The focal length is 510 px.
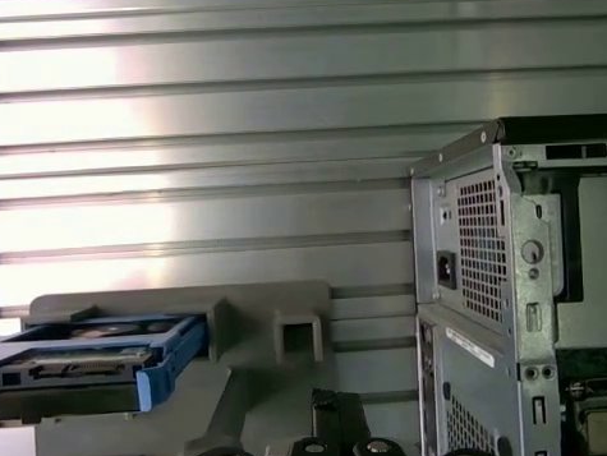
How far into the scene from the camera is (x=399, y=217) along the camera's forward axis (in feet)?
1.241

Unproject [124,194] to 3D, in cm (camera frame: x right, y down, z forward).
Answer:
(-13.3, -2.5, 37.4)

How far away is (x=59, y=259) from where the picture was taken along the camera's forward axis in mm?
373

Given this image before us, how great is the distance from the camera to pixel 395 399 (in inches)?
14.83

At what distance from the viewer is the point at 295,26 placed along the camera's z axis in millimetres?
378

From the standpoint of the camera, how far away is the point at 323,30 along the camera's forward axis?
0.378m

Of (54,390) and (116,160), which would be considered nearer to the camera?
(54,390)

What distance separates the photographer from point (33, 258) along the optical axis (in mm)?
373

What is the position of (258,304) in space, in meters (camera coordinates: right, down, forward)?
(-0.033, 0.056, 0.371)

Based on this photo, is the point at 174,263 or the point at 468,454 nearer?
the point at 468,454

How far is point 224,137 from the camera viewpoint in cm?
37.6

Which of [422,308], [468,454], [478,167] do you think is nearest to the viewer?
[468,454]

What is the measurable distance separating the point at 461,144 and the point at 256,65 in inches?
7.30

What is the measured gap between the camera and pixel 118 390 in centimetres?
21.7

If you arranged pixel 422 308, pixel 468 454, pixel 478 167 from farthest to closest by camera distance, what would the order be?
pixel 422 308 > pixel 478 167 > pixel 468 454

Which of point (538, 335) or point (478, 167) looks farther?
point (478, 167)

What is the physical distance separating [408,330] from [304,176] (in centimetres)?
13.8

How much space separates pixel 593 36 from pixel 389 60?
0.162m

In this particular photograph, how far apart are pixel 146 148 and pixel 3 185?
0.110 metres

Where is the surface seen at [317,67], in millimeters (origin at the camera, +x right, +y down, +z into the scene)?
(11, -122, 378)

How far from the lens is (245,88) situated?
14.83 inches

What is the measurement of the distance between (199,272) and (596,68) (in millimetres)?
341

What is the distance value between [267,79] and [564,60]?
0.752 ft
